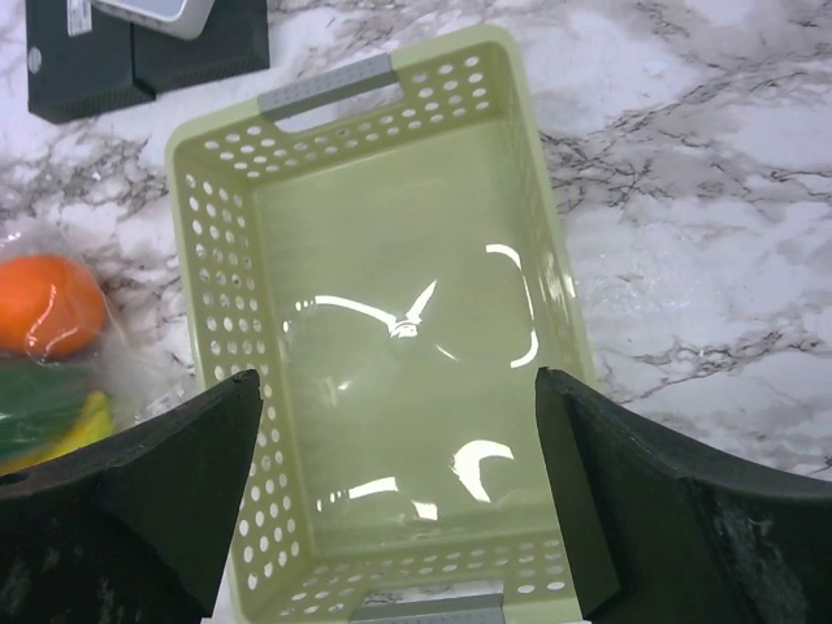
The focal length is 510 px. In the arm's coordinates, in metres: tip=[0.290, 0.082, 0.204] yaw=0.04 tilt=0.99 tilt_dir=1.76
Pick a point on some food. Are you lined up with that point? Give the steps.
Food: at (53, 308)
Where the gripper would land if it went straight down: (480, 375)
Offset right in the image ~ -0.280 m
Offset up in the image ~ 0.049 m
Image right, in the arm's axes = (cos(yaw), sin(yaw)) = (cos(0.04), sin(0.04)) = (0.999, 0.040)
Image up, in the arm's axes = (-sin(yaw), cos(yaw)) = (-0.040, 0.999)
Move = offset right * image right + offset up * image up = -0.280 * (0.999, 0.040) + 0.049 * (-0.040, 0.999) = (-0.282, 0.038) m
Target = tip + move = (0.290, 0.082) + (-0.282, 0.038) = (0.008, 0.120) m
Distance to move = sqrt((-0.282)**2 + 0.038**2) = 0.285 m
Lined up (within 0.02 m)? 0.285 >= 0.02, so no
